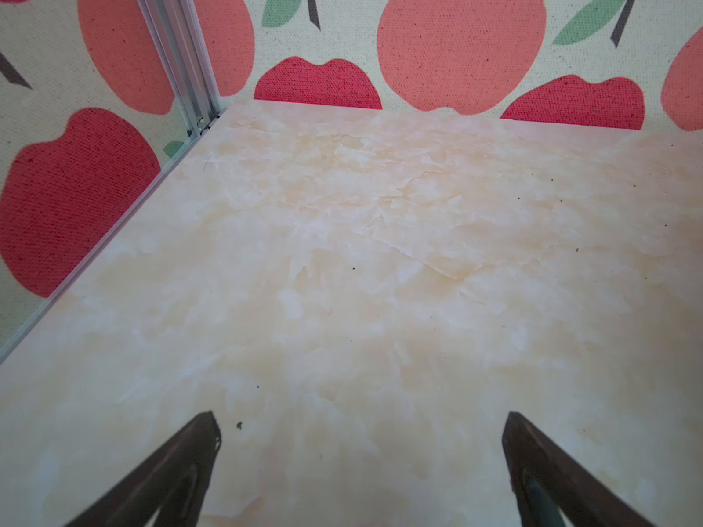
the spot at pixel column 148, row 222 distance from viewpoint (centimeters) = 25.2
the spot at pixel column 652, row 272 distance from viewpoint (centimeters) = 22.0
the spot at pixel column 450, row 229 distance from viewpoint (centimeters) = 25.0
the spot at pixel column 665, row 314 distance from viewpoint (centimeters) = 19.8
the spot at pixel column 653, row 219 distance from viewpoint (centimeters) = 25.8
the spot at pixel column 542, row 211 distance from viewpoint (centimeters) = 26.5
